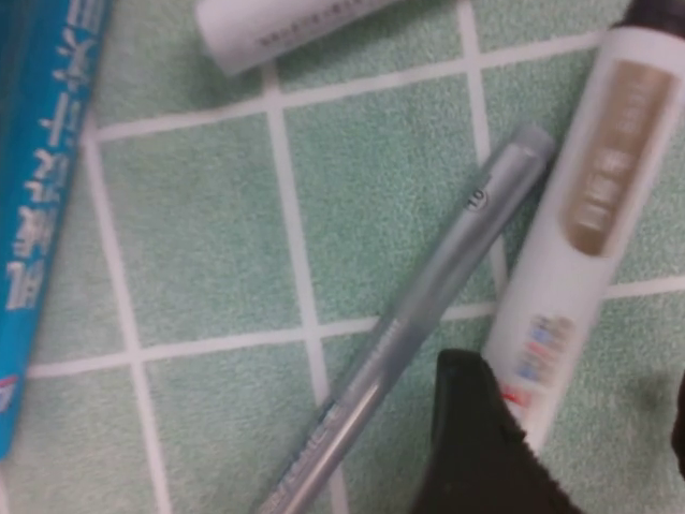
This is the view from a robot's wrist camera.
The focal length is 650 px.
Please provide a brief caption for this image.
Assorted pens on a green gridded surface
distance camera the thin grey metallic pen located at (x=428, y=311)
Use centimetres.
11.9 cm
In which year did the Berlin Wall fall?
The Berlin Wall fell in 1989.
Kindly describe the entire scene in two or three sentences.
Several pen-like objects rest on a green surface crossed by white lines that form a grid. A slender grey one lies diagonally near the centre, a white one with a brown label is to its right, another white one is partly visible at the top, and a blue item with white lettering is at the left. Dark parts, probably belonging to a gripper, intrude at the bottom and right edges.
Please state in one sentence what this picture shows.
The picture shows a close-up view of several pens or markers lying on a green surface marked with white grid lines, with dark gripper parts visible at the lower edge.
